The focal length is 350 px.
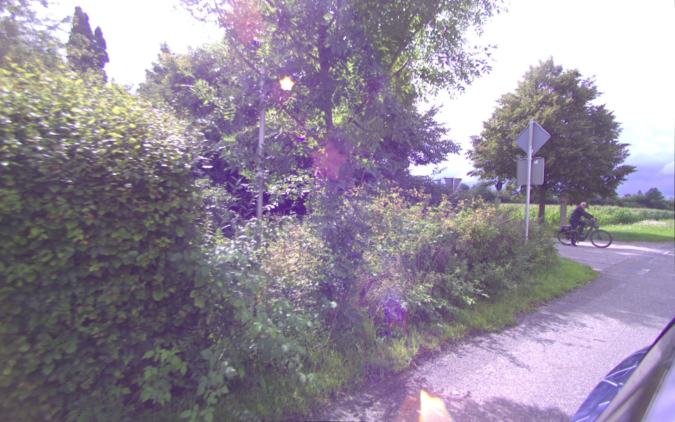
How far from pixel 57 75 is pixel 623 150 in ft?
76.5

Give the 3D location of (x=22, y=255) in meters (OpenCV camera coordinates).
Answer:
(-1.80, 0.27, 2.02)

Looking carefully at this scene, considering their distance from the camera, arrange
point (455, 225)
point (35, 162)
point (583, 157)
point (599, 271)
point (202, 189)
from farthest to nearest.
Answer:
1. point (583, 157)
2. point (599, 271)
3. point (455, 225)
4. point (202, 189)
5. point (35, 162)

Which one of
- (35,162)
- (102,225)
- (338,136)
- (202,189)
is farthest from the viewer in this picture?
(338,136)

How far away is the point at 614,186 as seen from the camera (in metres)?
19.1

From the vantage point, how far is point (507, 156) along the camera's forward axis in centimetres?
2049

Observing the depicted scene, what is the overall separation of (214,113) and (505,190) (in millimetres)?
24842

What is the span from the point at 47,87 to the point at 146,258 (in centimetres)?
814

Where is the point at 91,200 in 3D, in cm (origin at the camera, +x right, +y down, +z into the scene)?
(-152, -4, 219)

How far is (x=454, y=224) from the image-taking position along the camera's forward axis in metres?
5.27

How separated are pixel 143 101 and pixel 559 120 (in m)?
22.3

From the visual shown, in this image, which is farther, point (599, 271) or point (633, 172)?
point (633, 172)

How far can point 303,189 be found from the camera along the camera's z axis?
429 centimetres

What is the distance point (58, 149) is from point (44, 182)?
23 cm

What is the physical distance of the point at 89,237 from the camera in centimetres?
220

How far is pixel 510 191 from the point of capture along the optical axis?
77.5 feet

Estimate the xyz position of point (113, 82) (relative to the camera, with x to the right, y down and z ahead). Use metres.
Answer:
(-1.75, -0.95, 2.77)

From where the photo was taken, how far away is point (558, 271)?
7.78m

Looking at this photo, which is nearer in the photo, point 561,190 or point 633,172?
point 633,172

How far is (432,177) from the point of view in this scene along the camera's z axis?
986cm

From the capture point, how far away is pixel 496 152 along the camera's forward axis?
20.8 meters

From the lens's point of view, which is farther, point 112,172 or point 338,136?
point 338,136

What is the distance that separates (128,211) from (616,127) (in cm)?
2706
